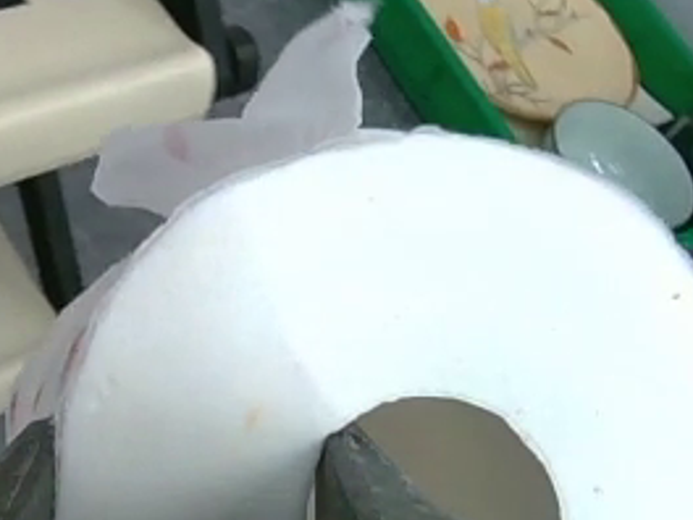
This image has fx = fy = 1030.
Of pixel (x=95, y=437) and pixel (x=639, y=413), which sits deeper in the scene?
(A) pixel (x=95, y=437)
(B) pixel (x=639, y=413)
B
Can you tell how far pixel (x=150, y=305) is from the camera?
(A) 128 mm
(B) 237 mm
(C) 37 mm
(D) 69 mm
A
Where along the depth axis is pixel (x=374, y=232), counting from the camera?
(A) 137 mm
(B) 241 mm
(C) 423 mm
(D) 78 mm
A
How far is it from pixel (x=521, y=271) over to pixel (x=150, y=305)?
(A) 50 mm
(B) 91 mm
A
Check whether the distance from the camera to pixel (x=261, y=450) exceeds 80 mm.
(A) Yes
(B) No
A
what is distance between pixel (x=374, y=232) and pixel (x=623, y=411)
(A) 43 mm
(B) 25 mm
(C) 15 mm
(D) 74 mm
A
